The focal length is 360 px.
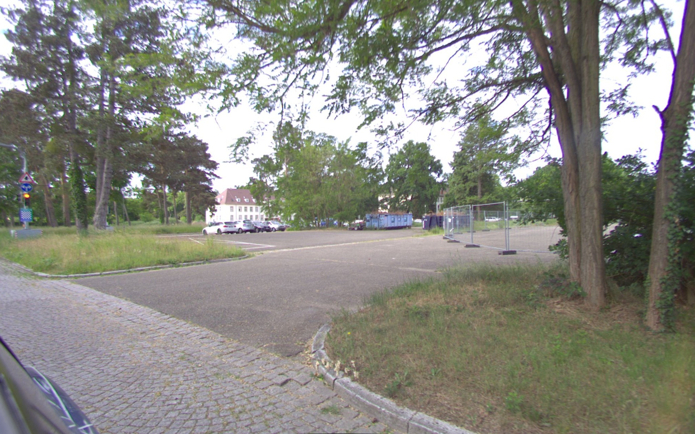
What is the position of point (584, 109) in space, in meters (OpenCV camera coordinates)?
(3.12, -1.33, 4.65)

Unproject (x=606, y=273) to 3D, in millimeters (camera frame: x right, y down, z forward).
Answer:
(3313, 702, 4518)

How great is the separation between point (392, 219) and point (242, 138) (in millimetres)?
36186

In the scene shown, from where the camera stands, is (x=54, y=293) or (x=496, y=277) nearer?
(x=496, y=277)

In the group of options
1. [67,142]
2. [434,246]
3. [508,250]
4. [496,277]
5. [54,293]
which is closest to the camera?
[496,277]

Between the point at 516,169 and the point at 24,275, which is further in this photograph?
the point at 24,275

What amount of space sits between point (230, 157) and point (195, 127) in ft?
6.30

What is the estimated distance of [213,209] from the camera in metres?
56.5

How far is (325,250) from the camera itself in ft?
60.0

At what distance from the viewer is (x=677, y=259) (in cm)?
474

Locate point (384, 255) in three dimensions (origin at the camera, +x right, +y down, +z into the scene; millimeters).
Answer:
(1732, 1572, 14679)

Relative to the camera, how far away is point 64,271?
11.3 metres

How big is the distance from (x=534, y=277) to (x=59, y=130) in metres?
30.0

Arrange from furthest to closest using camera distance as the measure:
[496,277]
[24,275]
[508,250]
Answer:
[508,250] > [24,275] > [496,277]

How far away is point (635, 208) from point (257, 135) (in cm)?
588

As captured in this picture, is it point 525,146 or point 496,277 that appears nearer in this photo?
point 496,277

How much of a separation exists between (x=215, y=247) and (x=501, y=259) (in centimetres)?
1112

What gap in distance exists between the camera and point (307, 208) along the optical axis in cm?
4410

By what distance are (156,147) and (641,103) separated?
29.9m

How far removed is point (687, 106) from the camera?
148 inches

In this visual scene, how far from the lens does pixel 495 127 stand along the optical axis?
8.44 meters

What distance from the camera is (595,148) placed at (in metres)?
4.50

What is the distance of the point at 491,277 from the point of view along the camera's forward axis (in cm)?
701
